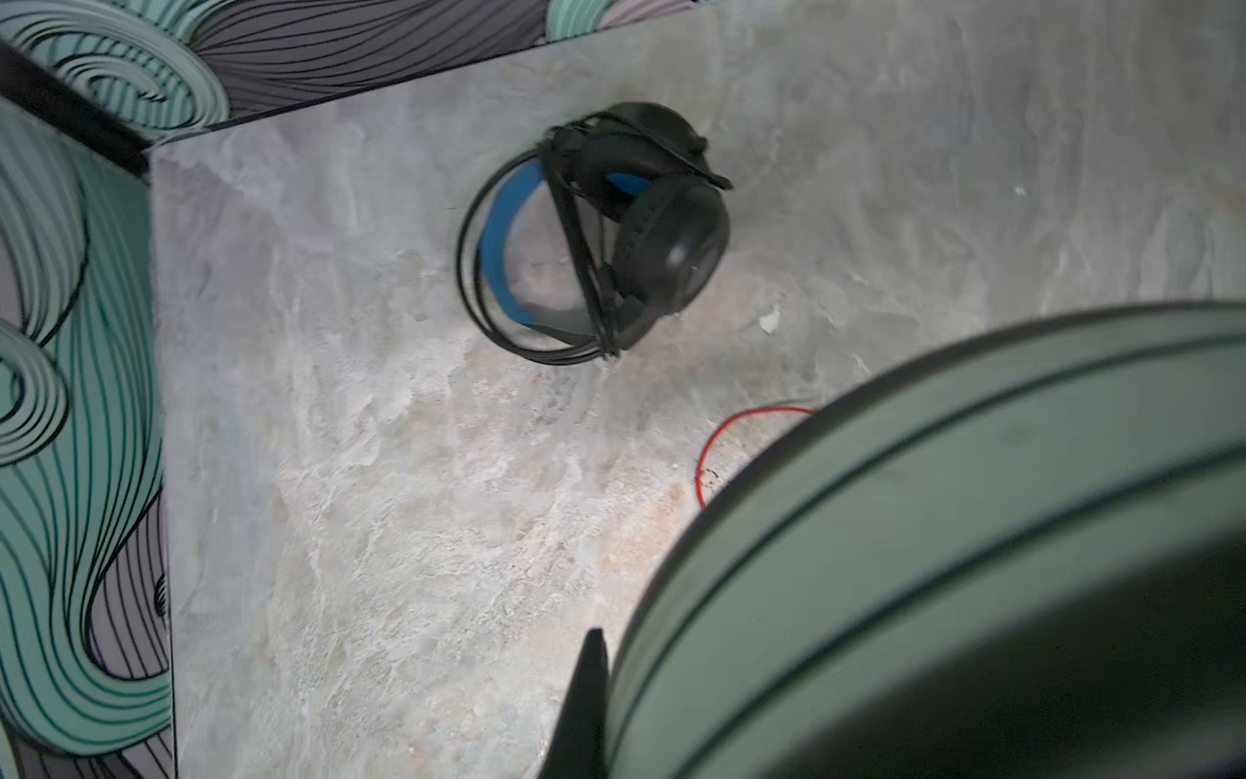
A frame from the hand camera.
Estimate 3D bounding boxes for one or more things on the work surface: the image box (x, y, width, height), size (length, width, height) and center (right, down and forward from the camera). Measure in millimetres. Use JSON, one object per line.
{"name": "black headphones", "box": [456, 103, 276, 262], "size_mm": [210, 170, 101], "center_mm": [-33, -108, 350]}

